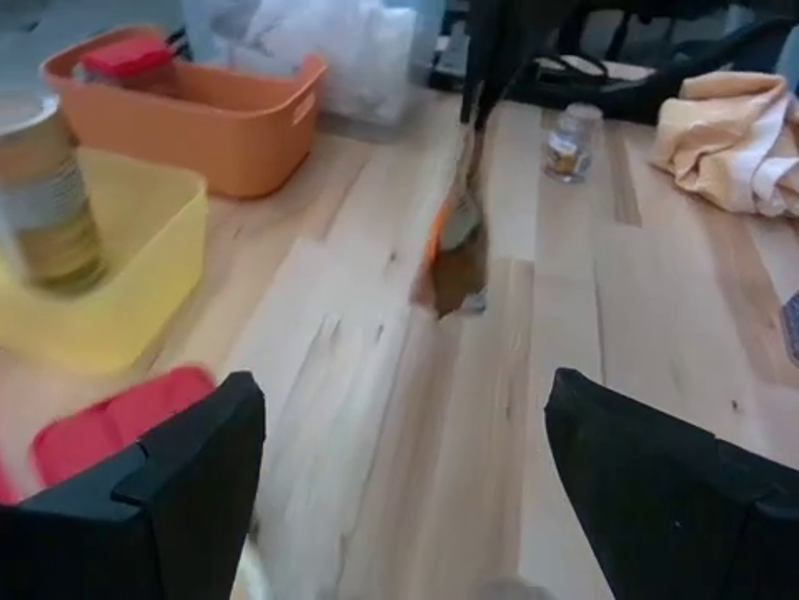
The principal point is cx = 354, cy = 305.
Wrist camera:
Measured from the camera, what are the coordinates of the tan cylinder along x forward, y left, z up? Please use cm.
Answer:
(28.3, 18.6, 9.5)
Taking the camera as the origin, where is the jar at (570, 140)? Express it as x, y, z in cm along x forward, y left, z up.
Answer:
(47.8, -19.2, 14.7)
